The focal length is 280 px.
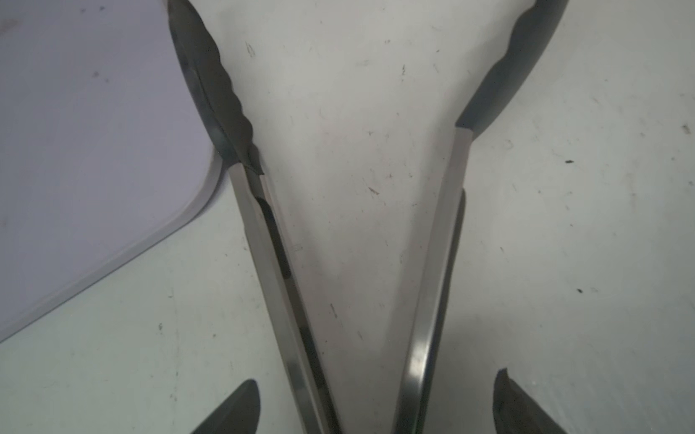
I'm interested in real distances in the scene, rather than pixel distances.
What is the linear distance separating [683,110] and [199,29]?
0.210 meters

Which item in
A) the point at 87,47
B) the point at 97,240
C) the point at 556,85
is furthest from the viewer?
the point at 87,47

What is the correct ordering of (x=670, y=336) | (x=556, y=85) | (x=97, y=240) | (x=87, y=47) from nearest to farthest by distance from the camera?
(x=670, y=336)
(x=556, y=85)
(x=97, y=240)
(x=87, y=47)

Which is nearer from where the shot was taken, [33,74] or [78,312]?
[78,312]

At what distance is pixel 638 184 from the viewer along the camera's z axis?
107 millimetres

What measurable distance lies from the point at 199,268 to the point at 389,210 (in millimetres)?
93

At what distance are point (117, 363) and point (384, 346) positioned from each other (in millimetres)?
126

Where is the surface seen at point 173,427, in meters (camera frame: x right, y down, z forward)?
(-0.076, 0.086, 0.120)

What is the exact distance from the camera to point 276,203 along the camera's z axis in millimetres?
135

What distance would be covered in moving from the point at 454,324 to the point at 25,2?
13.16 inches

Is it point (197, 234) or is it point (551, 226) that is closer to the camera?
point (551, 226)

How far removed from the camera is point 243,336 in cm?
12.3

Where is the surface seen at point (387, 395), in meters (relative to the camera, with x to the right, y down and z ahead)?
(0.015, 0.064, 0.105)

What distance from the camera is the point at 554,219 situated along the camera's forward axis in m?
0.110

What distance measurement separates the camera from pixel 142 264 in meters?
0.141

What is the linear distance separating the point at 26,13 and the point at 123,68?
10.3 centimetres

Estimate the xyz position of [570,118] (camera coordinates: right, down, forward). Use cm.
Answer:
(9.4, -3.8, 11.8)

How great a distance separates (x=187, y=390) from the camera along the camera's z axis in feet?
0.403

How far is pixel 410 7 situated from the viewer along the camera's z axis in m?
0.147

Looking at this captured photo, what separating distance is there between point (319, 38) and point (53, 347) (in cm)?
19.8

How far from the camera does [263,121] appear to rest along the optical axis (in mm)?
148

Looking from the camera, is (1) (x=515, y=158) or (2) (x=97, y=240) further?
(2) (x=97, y=240)

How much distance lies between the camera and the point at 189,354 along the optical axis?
12.6 cm
